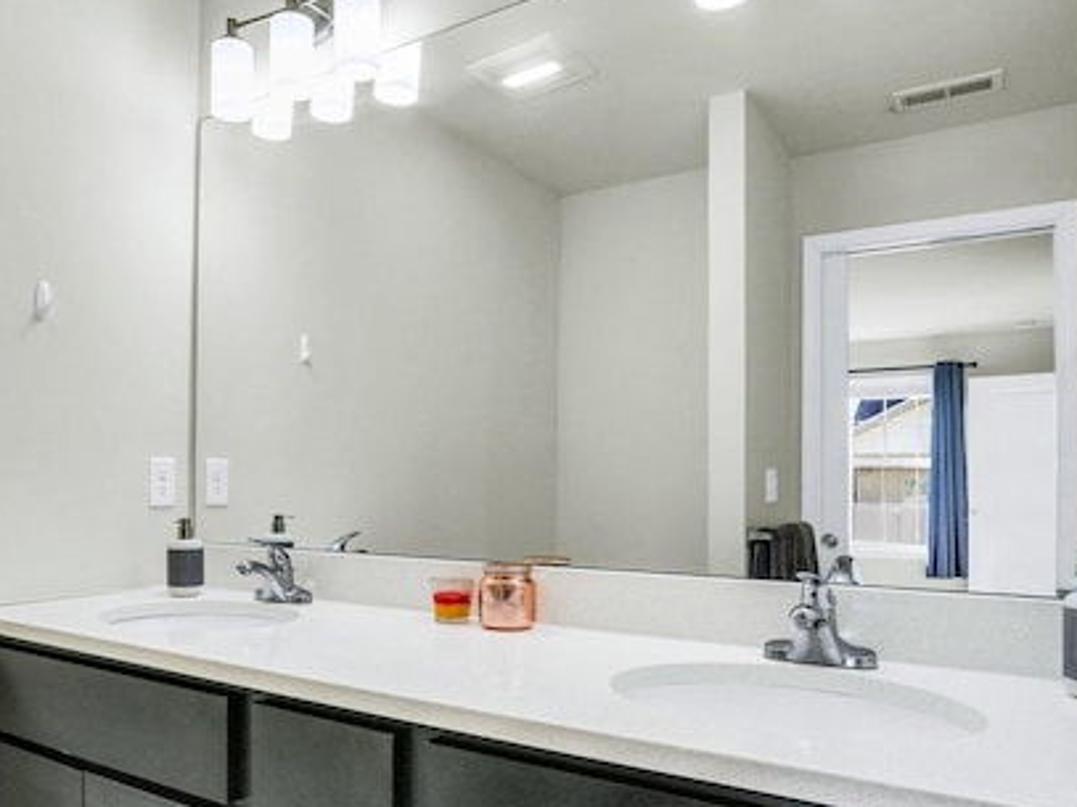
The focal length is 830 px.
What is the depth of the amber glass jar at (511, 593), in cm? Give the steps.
Opposite edges: (507, 563), (507, 632)
True size: about 12.8 cm
Size in the image = 632 - 563 = 69 px
Distance = focal length * true size / size in the image = 830 * 12.8 / 69 = 154.0 cm
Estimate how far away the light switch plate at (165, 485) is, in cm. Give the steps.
Opposite edges: (163, 456), (163, 509)
True size: about 13.5 cm
Size in the image = 509 - 456 = 53 px
Distance = focal length * true size / size in the image = 830 * 13.5 / 53 = 211.4 cm
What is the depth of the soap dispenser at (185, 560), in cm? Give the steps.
Opposite edges: (185, 517), (185, 595)
True size: about 18.6 cm
Size in the image = 595 - 517 = 78 px
Distance = focal length * true size / size in the image = 830 * 18.6 / 78 = 197.9 cm
